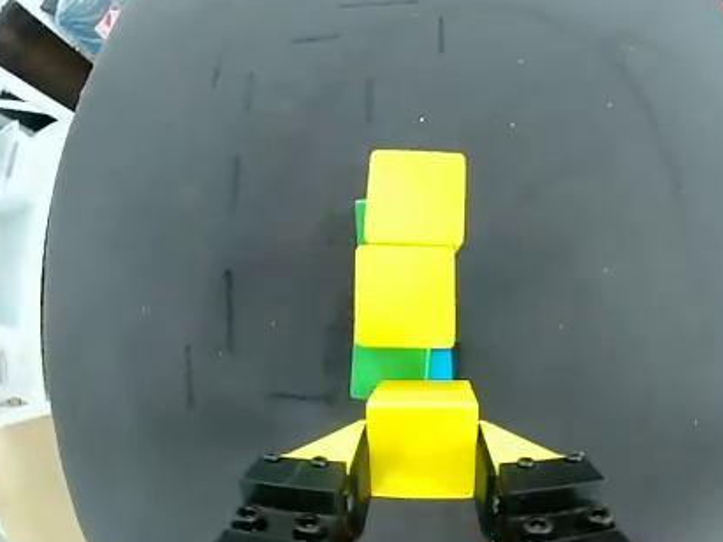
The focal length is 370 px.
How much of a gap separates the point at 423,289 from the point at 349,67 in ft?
0.588

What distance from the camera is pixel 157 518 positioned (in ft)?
0.676

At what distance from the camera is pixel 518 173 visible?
19.4 centimetres

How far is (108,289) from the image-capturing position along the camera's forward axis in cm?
22.9

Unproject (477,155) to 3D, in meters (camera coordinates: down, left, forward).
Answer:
(-0.067, -0.065, 0.199)

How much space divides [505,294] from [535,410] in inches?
2.70

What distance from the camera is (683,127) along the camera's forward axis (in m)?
0.178

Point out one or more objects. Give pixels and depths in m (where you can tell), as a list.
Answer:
- yellow cube (423, 437): 0.096 m
- green cube (386, 372)

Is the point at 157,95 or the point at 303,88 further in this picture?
the point at 157,95

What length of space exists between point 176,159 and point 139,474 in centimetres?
22.9

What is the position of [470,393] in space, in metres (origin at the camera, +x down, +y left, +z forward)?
(0.037, -0.032, 0.104)

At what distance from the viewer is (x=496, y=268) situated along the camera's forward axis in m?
0.190

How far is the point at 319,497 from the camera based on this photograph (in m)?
0.065

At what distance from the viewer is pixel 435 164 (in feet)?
0.370

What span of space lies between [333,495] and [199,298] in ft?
0.590

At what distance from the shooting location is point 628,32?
19.1cm

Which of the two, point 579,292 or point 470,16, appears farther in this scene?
point 470,16

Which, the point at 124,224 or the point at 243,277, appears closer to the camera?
the point at 243,277
